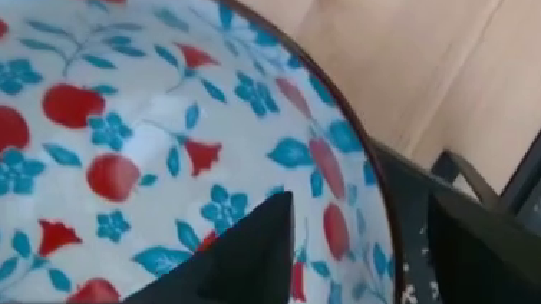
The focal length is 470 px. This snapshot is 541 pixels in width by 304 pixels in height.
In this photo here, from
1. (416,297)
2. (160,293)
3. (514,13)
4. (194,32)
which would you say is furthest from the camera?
(514,13)

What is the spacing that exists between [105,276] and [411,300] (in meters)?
0.10

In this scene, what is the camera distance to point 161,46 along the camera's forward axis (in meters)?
0.12

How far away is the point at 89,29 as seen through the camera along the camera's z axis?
0.381 feet

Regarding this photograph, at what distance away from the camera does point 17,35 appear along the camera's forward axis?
116 millimetres

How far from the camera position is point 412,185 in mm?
140

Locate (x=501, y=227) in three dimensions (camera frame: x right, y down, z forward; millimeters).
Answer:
(41, 13, 78)

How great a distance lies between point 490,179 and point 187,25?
0.23 m

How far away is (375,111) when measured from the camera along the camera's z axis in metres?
0.27

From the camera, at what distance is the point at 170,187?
0.484ft

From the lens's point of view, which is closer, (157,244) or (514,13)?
(157,244)

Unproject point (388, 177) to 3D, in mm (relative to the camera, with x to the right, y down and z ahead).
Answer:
(37, 8, 141)

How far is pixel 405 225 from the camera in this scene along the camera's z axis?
14.3 centimetres

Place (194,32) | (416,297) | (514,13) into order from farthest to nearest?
(514,13), (416,297), (194,32)

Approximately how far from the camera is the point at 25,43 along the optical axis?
11.9 centimetres

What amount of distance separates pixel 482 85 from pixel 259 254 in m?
0.23

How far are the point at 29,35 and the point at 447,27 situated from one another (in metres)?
0.21

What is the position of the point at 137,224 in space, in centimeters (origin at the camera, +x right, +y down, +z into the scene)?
(-4.1, 2.3, 15.2)

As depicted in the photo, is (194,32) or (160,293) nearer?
(160,293)

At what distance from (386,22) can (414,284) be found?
6.52 inches

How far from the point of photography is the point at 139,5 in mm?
104

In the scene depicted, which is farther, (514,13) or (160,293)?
(514,13)

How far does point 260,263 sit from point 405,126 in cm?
21.7
